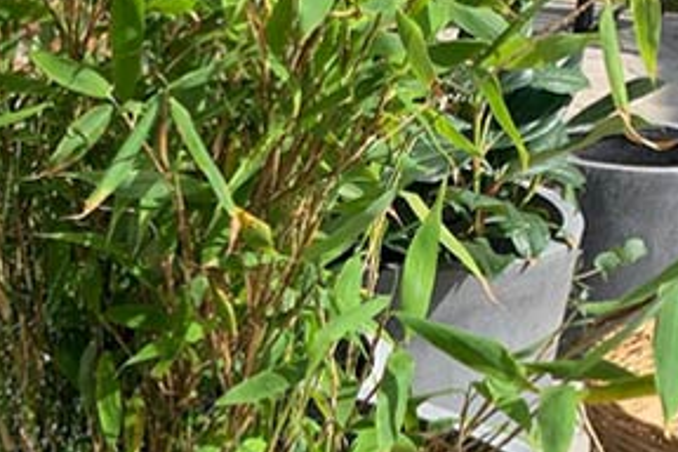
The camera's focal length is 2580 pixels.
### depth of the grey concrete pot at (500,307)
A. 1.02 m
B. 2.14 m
B

